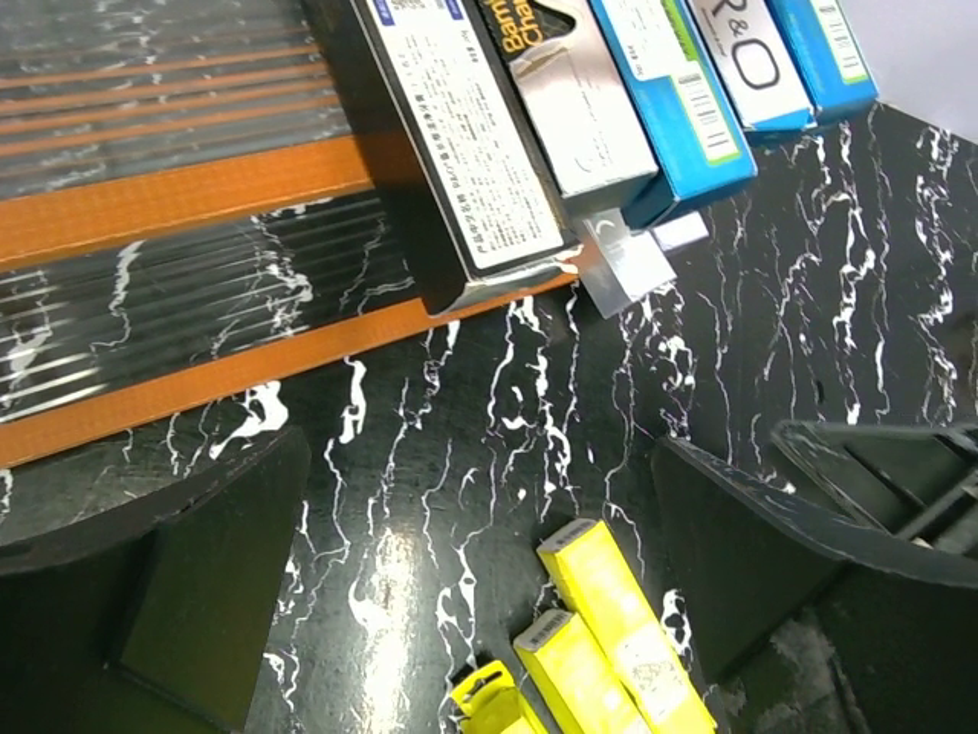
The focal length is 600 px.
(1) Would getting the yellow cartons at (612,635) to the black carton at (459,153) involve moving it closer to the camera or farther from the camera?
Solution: Closer.
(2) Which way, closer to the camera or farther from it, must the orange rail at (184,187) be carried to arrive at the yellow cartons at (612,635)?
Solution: Farther.
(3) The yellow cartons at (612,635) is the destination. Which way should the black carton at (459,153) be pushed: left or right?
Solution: Right.
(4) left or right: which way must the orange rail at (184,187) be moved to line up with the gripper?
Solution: Right.
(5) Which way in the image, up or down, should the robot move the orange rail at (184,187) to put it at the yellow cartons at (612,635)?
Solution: Down.
